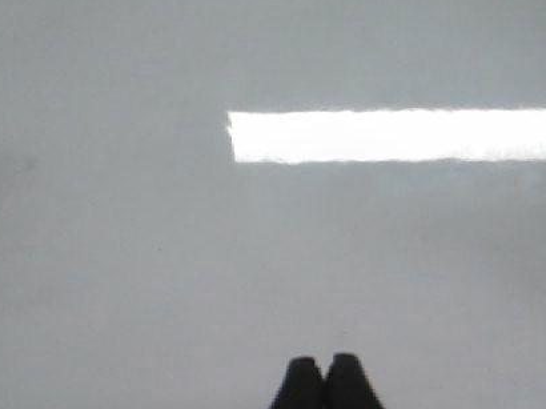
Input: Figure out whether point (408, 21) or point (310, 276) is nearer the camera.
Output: point (310, 276)
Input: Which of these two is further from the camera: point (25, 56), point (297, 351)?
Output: point (25, 56)
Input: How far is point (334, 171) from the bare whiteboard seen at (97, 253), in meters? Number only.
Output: 0.115
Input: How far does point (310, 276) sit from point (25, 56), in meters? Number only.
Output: 0.188
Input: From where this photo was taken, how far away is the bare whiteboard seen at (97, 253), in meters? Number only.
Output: 0.305
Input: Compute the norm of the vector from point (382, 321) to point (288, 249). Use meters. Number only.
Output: 0.053
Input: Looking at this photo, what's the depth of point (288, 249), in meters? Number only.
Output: 0.294
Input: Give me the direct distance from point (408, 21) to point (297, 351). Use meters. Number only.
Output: 0.175
